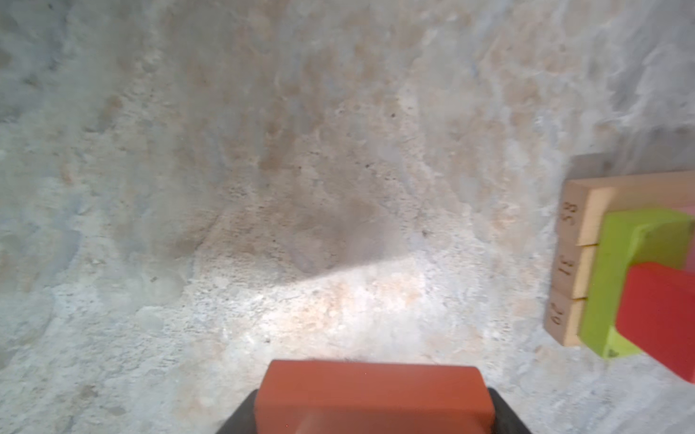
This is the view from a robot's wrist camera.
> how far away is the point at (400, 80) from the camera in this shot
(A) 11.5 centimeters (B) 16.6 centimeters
(A)
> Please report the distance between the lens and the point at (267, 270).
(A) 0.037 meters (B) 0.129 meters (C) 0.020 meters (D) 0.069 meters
(B)
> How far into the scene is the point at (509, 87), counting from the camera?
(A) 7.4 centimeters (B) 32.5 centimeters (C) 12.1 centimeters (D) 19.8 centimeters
(C)
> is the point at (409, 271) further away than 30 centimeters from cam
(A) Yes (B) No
(B)
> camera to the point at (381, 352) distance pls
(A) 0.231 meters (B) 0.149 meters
(B)
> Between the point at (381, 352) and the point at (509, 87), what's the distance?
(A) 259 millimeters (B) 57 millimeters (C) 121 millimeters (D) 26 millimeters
(C)
